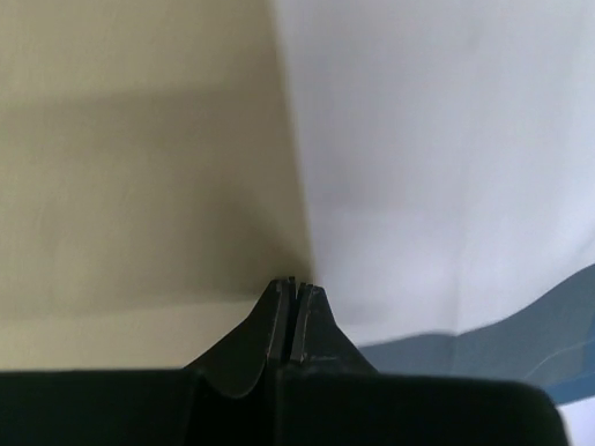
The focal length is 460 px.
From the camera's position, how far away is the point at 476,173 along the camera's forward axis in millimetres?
145

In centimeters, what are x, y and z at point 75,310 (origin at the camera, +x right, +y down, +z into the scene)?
(-6.6, 2.6, 13.5)

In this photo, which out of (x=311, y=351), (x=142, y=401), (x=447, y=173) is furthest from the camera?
(x=447, y=173)

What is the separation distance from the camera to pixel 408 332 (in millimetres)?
178

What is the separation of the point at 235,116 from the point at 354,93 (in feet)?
0.10

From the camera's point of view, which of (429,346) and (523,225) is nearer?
(523,225)

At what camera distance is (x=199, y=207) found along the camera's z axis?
5.03 inches

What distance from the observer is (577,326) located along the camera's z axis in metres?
0.21

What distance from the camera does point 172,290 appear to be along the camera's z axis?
14.0 cm

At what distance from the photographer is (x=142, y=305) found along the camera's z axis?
14.0 centimetres

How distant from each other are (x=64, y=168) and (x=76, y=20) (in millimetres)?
35

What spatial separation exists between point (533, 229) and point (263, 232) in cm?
10.2

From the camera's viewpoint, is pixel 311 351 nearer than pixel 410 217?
Yes

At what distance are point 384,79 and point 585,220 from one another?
0.351ft

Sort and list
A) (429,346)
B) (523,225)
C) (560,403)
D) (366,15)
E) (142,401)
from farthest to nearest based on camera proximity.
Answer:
1. (560,403)
2. (429,346)
3. (523,225)
4. (366,15)
5. (142,401)

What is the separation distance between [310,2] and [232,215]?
5.9 centimetres

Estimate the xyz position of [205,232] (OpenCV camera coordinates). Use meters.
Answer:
(-0.027, 0.003, 0.132)

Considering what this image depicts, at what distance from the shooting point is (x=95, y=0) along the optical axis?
0.10 metres

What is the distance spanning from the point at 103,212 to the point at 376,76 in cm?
8.1

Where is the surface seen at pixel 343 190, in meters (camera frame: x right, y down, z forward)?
(0.014, -0.010, 0.137)

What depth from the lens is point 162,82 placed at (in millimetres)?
109

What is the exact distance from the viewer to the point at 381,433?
0.03 metres

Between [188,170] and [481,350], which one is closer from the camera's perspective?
[188,170]
